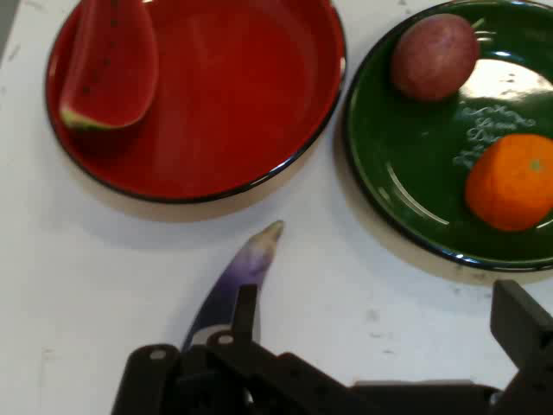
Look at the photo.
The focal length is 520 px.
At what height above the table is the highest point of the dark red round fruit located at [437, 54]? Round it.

about 0.06 metres

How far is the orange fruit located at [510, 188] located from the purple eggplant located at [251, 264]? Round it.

about 0.18 metres

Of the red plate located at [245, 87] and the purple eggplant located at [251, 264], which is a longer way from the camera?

the red plate

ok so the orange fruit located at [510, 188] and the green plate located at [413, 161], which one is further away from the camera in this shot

the green plate

